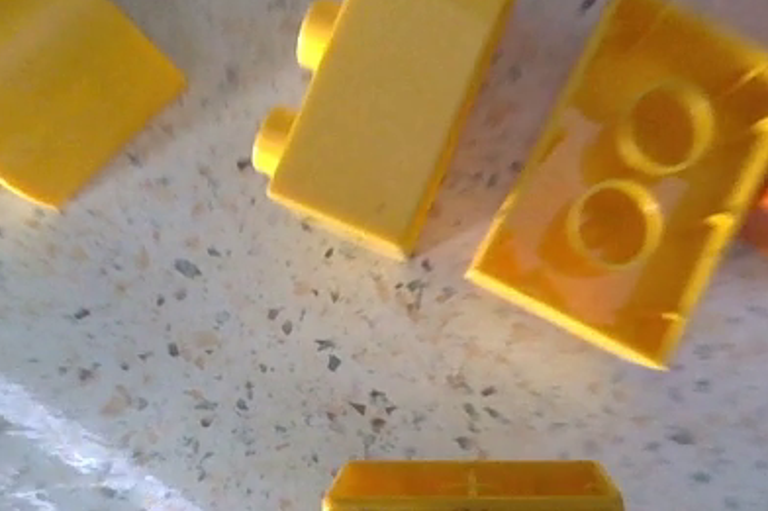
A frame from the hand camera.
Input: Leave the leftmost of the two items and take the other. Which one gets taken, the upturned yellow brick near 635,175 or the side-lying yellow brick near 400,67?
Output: The upturned yellow brick.
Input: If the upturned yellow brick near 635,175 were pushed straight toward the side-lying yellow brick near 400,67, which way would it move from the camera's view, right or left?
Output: Left.
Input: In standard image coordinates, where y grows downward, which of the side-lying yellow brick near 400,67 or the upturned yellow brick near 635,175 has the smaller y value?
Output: The side-lying yellow brick.
